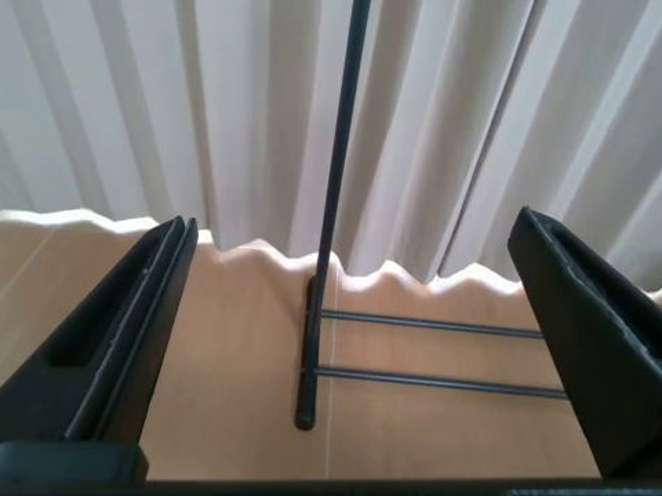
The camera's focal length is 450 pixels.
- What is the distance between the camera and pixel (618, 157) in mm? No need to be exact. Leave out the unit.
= 1038
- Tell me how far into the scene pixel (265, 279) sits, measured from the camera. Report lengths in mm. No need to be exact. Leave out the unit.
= 1220
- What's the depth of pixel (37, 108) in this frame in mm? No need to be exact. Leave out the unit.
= 1035
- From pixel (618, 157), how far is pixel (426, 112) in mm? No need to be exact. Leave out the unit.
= 470
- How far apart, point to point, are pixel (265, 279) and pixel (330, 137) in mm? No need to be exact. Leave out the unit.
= 433
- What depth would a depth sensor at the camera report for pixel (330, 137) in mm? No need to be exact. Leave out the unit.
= 1007
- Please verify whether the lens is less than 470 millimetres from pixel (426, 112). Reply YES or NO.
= NO
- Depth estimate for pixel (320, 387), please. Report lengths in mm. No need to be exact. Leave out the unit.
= 979
